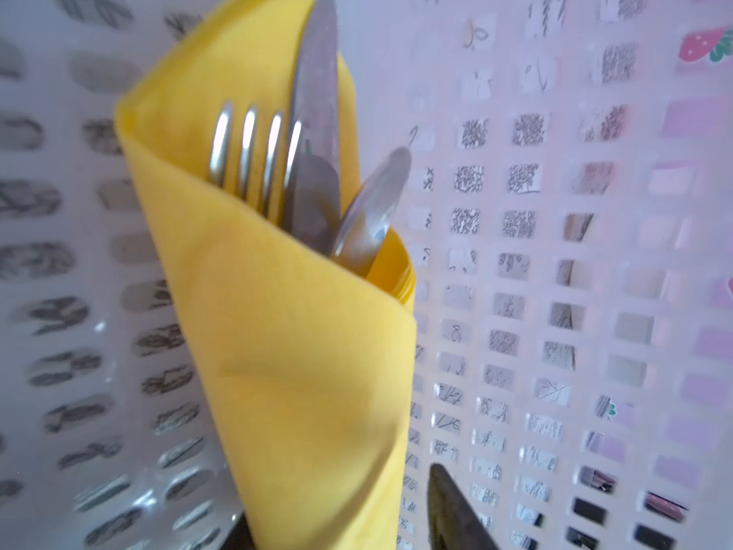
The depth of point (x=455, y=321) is ten centimetres.
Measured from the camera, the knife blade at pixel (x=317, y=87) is eight centimetres away.
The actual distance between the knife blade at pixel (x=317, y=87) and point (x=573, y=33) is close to six centimetres.
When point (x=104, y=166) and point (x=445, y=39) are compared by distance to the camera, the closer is point (x=104, y=166).
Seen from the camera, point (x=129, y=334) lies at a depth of seven centimetres.
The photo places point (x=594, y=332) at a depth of eight centimetres.
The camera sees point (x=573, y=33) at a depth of seven centimetres.
